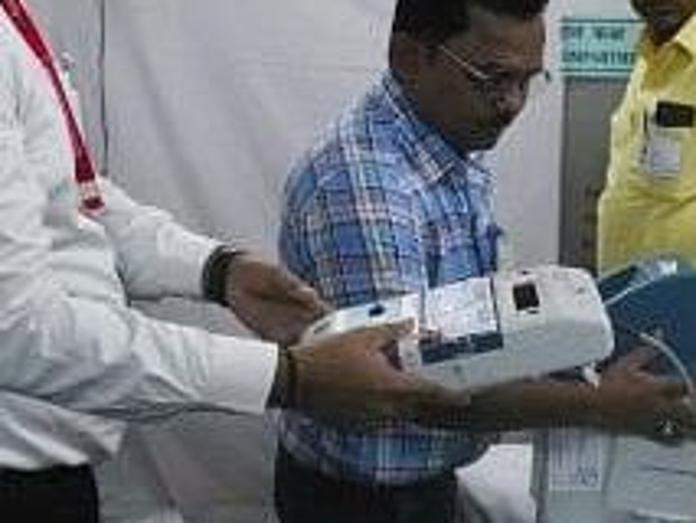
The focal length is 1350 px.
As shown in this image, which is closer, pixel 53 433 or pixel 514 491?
pixel 53 433

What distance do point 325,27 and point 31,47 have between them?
236 centimetres

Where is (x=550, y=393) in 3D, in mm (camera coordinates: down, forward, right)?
(142, 1446, 218)

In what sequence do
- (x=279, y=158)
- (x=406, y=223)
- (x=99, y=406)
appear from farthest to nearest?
(x=279, y=158), (x=406, y=223), (x=99, y=406)

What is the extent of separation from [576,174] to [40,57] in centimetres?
236

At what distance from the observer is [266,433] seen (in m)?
3.72

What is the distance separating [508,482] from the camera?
188 centimetres

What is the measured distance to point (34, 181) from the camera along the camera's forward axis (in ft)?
3.95

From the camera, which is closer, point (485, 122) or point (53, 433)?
point (53, 433)

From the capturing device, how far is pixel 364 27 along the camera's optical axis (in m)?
3.57

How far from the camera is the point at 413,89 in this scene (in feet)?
5.26

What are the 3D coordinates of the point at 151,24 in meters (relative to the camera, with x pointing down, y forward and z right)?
(-0.60, 3.51, -0.49)

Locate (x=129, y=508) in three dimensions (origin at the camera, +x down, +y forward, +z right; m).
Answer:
(0.65, 3.68, -0.57)

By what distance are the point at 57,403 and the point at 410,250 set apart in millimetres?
454

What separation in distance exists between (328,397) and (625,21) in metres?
2.50

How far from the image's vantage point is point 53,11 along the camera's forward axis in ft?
11.4

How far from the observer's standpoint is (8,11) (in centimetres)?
124

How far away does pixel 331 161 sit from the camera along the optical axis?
1.55 m

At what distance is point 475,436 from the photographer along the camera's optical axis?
1604 mm

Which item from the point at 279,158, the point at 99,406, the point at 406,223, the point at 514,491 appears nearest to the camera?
the point at 99,406

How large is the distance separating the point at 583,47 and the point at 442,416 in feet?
7.68

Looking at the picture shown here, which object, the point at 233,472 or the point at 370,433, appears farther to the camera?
the point at 233,472

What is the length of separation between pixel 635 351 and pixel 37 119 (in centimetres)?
65
